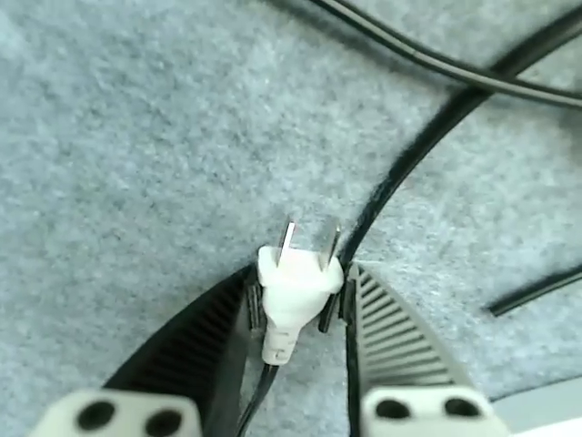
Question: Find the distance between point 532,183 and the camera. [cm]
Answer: Approximately 10.3cm

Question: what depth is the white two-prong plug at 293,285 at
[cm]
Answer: Approximately 11.5cm

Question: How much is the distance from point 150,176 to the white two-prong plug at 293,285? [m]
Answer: Approximately 0.048m

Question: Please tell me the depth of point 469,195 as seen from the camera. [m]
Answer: Approximately 0.106m

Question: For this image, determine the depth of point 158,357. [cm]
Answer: Approximately 8.9cm

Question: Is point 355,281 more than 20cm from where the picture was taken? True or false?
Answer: False

